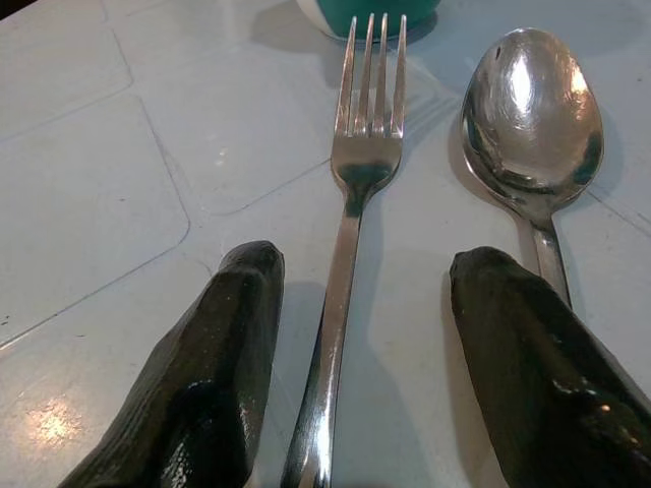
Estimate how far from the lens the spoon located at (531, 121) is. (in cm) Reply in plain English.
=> The camera is separated from the spoon located at (531, 121) by 11.8 centimeters.
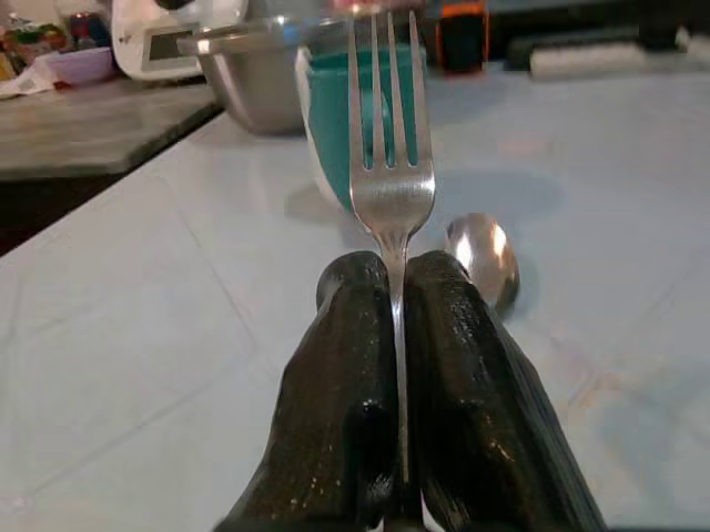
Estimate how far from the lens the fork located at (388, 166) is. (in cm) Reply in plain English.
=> The camera is separated from the fork located at (388, 166) by 12.4 centimeters.
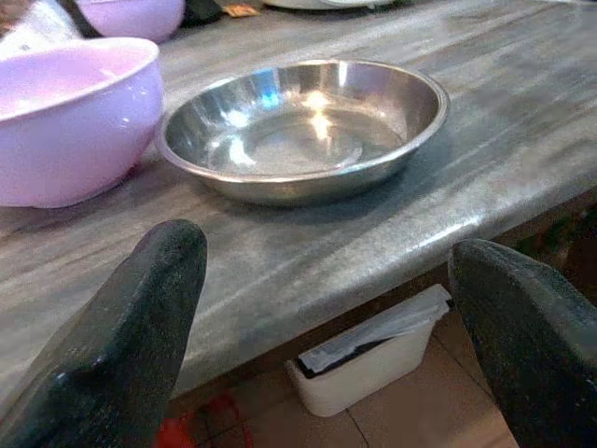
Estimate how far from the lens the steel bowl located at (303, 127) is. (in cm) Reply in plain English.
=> The camera is separated from the steel bowl located at (303, 127) by 23.9 centimeters.
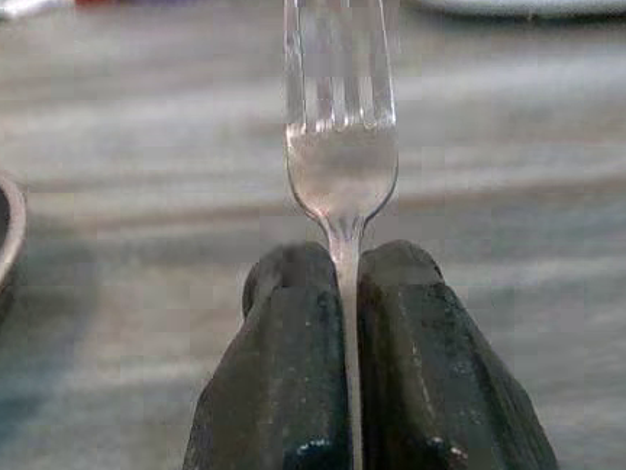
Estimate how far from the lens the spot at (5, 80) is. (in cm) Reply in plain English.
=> The camera is separated from the spot at (5, 80) by 39.6 centimeters.
